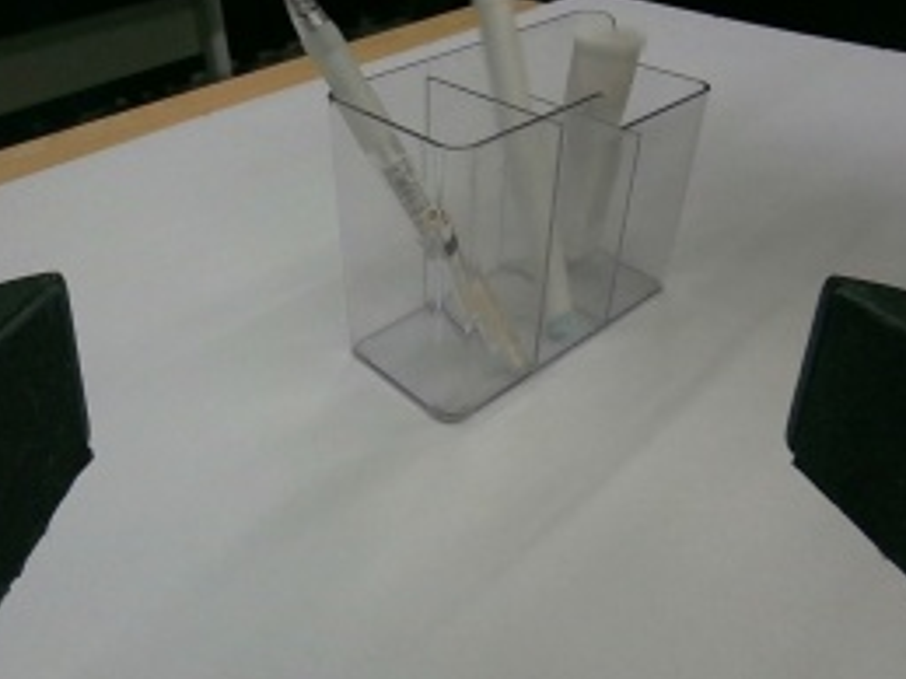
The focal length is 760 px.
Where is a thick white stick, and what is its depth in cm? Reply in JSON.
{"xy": [599, 103], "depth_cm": 22.5}
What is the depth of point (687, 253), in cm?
33.9
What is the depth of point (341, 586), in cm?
21.2
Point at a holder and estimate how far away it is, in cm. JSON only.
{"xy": [533, 253], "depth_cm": 23.9}
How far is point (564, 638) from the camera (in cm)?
19.6
